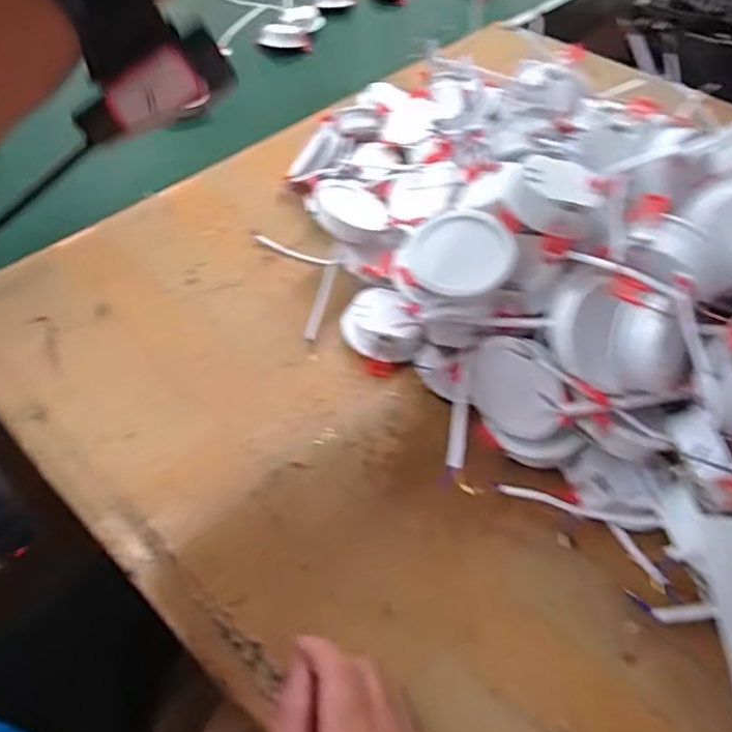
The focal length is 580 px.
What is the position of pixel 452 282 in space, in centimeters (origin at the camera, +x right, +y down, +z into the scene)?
(6.0, -6.0, 39.9)

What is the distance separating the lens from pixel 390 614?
1.266 ft

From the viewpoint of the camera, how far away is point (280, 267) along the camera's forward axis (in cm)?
55.5

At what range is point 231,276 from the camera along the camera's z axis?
1.790ft

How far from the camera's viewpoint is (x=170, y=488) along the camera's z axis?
1.380 ft

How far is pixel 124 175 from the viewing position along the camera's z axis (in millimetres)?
725

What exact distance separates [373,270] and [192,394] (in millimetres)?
184

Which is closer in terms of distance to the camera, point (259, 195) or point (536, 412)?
point (536, 412)

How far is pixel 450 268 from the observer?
1.324ft

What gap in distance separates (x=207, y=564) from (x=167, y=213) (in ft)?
1.171

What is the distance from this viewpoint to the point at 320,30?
3.062ft

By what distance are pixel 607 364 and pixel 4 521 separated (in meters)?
0.615

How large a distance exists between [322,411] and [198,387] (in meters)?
0.101

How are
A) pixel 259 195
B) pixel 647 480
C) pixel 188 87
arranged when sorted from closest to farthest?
pixel 188 87 < pixel 647 480 < pixel 259 195

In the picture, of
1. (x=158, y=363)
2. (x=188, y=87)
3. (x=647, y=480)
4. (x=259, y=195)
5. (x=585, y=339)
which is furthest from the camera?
(x=259, y=195)

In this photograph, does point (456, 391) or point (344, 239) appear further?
point (344, 239)

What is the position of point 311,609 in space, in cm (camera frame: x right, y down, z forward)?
(-3.4, 14.5, 38.4)

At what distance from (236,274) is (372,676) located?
35.3cm

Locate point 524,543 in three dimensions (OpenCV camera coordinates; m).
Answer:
(0.103, 0.112, 0.406)

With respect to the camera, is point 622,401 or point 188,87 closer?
point 188,87

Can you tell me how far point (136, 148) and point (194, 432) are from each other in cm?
46.5

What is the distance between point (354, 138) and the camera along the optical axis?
0.626 metres

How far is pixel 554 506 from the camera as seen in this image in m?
0.412
